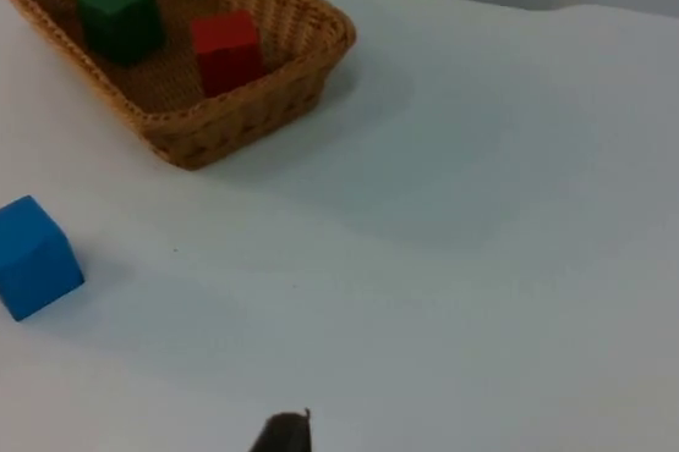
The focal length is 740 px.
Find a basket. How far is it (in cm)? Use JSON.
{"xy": [190, 130], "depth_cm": 52.1}
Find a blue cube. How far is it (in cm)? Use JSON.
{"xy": [21, 253], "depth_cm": 45.9}
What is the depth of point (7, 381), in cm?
45.5
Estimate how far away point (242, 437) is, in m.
0.426
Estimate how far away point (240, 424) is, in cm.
43.2
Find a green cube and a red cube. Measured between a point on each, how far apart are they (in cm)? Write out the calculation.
Green cube: pixel (119, 15), depth ≈ 61.4 cm
Red cube: pixel (225, 39), depth ≈ 57.6 cm
Difference in the image plane ≈ 9.7 cm
Depth difference = 61.4 − 57.6 = 3.8 cm
Distance = √(difference in the image plane² + depth difference²) = √(9.7² + 3.8²) = 10.4 cm
